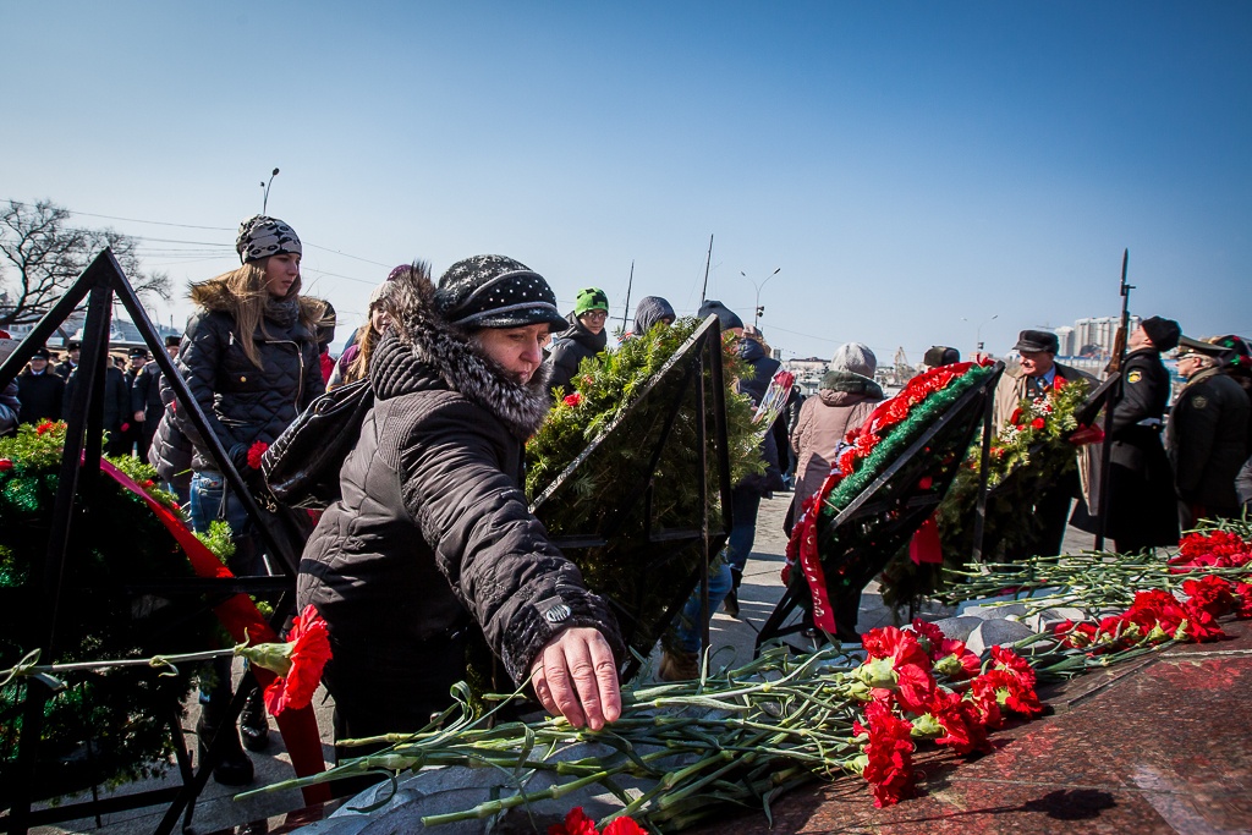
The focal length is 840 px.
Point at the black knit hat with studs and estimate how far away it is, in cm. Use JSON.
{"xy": [497, 295], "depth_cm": 150.2}
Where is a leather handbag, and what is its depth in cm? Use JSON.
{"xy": [317, 448], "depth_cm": 172.0}
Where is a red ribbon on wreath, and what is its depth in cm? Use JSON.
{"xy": [241, 633], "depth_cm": 158.2}
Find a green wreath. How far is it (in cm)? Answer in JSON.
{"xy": [1005, 514], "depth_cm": 327.5}
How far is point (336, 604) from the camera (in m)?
1.520
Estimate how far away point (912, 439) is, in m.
2.458
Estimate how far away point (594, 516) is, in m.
2.010
